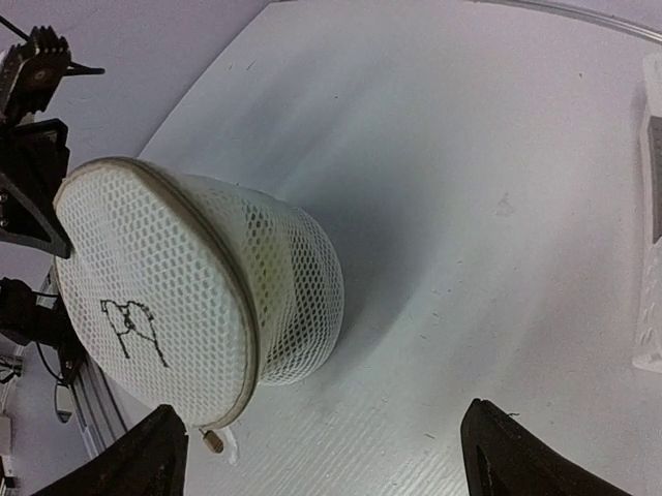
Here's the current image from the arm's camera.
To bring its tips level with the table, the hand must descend 16 centimeters.
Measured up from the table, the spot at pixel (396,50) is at 0 centimeters.
